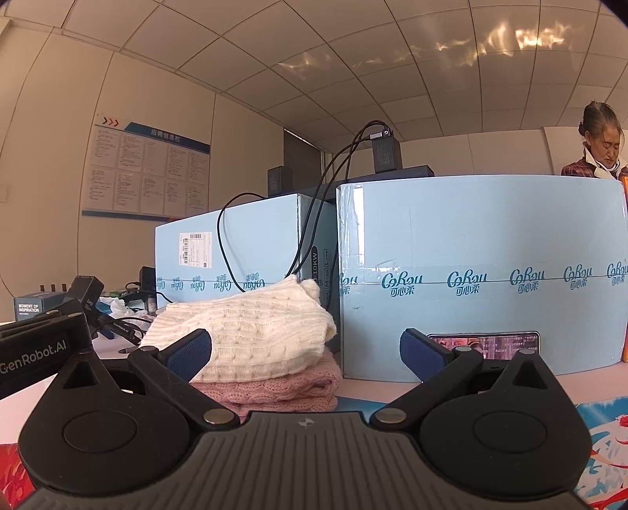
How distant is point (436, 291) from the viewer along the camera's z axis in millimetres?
347

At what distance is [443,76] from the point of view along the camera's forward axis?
2210 millimetres

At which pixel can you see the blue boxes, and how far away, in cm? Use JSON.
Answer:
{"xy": [471, 267], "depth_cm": 33.0}

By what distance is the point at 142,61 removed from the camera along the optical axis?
182.2 centimetres

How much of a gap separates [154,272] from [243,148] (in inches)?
100.05

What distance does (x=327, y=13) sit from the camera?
1.549 metres

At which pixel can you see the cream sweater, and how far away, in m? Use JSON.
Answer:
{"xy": [243, 329], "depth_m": 0.312}

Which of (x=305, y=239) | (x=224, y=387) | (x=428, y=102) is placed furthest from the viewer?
(x=428, y=102)

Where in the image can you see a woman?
(600, 144)

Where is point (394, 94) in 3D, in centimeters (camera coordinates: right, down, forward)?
(98.1, -179.9, 269.7)

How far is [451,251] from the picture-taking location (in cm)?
34.1

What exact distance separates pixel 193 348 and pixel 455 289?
0.329m

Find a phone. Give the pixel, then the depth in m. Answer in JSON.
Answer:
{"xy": [502, 345], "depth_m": 0.297}

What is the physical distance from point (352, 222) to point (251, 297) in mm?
168

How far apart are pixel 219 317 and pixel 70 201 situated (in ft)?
6.375

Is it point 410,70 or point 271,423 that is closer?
point 271,423

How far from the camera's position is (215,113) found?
2.594 metres

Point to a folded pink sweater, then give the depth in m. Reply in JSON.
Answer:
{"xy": [274, 386], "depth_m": 0.270}

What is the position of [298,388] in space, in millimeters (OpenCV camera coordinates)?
(-5, 130, 279)

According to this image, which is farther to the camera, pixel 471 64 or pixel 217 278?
pixel 471 64

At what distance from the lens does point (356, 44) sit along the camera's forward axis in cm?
191.5

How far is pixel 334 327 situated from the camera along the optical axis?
0.958 ft
